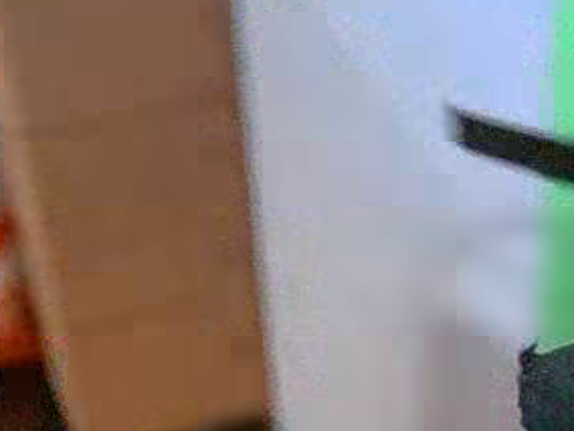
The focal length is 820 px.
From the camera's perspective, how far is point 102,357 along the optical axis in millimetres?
637

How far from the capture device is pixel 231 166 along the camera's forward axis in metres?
0.647

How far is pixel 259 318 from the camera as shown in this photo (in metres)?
0.689

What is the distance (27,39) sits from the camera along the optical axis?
1.867 ft

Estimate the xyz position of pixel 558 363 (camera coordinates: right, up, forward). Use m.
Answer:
(0.031, -0.017, 0.097)

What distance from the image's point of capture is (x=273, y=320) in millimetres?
693

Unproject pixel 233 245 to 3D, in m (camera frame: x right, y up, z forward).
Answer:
(-0.045, -0.025, 0.660)

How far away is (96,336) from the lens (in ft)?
2.070

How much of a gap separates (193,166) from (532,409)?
1.802 feet

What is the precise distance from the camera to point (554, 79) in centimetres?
34.7

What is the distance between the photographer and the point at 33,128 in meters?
0.581

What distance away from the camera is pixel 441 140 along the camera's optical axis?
0.429 m

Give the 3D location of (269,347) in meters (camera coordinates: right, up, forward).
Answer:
(-0.016, -0.114, 0.701)
